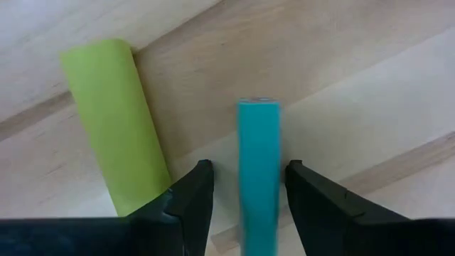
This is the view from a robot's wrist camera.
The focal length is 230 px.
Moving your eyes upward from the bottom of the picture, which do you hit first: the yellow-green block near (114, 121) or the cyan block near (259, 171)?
The cyan block
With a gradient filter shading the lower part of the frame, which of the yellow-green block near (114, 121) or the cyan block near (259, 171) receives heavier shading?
The cyan block
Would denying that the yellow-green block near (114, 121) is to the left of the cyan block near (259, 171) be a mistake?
Yes
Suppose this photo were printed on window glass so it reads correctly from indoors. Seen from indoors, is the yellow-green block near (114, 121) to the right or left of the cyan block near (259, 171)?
Left
